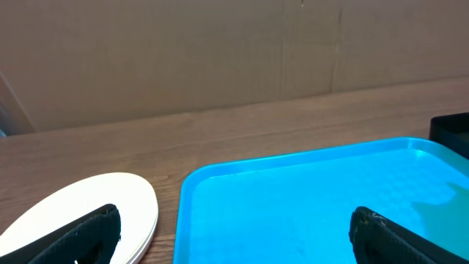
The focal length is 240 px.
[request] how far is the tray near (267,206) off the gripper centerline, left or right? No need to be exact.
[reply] Estimate: 4 centimetres to the right.
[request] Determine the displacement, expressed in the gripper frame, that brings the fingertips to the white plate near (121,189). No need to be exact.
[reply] Move 16 centimetres to the left, 15 centimetres down and 20 centimetres forward.
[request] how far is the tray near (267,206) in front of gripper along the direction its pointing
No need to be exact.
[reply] About 17 centimetres along the axis.
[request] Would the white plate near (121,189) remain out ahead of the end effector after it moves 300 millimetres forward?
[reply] No
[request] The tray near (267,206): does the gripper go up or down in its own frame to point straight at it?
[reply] In the tool frame, pointing straight at the tray near (267,206) requires the gripper to move down.
